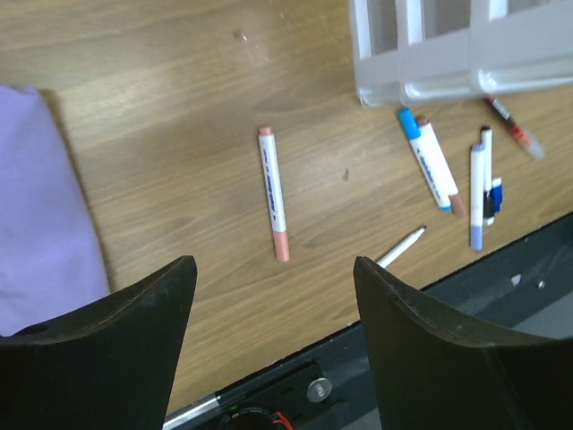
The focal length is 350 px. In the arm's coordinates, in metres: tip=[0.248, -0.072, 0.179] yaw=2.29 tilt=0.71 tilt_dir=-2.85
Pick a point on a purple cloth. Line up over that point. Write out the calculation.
Purple cloth: at (52, 272)
Spot straight below the gripper: (216, 197)
Offset right in the image ≈ -0.122 m
Offset up in the image ≈ -0.041 m
Image right, in the arm's axes = (cos(yaw), sin(yaw)) = (cos(2.29), sin(2.29)) = (-0.659, 0.752)
Image up, in the arm's axes = (-sin(yaw), cos(yaw)) = (-0.752, -0.659)
Move = offset right × image right + offset up × image up = -0.122 × (-0.659, 0.752) + (-0.041) × (-0.752, -0.659) = (0.111, -0.065) m
Goal = tip + move = (0.248, -0.072) + (0.111, -0.065) = (0.359, -0.137) m
Length of the move = √(0.111² + (-0.065)²) = 0.129 m
Lined up before the move (within 0.02 m)? 0.129 ≥ 0.02, so no
